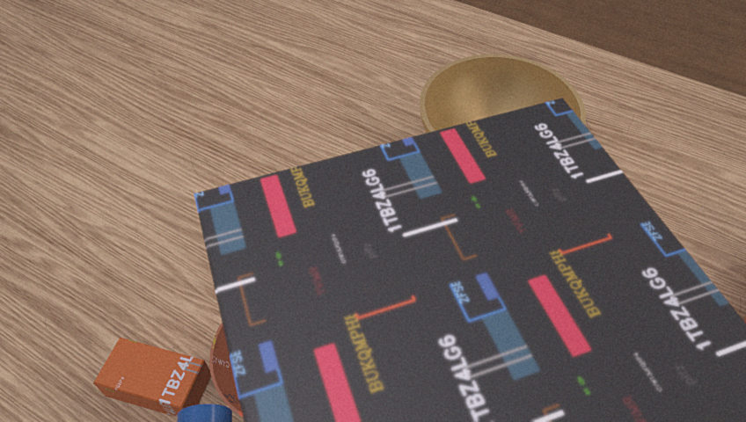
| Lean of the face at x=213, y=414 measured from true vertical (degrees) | 60 deg |
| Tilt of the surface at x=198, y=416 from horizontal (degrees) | 0 deg |
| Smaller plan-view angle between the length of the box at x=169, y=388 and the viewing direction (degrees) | 74 deg |
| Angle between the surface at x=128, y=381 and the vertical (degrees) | 90 deg |
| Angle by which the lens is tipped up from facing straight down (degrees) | 38 deg |
